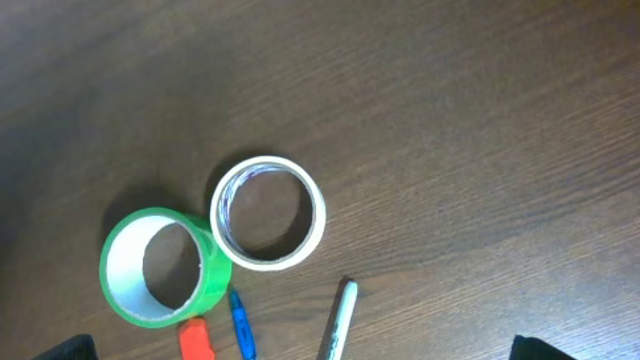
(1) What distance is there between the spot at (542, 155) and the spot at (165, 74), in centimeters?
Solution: About 33.0 centimeters apart.
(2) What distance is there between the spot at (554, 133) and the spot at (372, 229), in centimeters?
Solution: About 15.9 centimeters apart.
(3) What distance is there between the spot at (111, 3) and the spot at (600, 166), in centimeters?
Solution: About 45.5 centimeters apart.
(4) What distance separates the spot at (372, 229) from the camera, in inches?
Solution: Estimated at 13.6 inches.
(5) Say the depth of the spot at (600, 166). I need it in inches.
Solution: Close to 12.9 inches.
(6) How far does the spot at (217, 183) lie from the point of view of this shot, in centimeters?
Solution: Roughly 37.1 centimeters from the viewpoint.
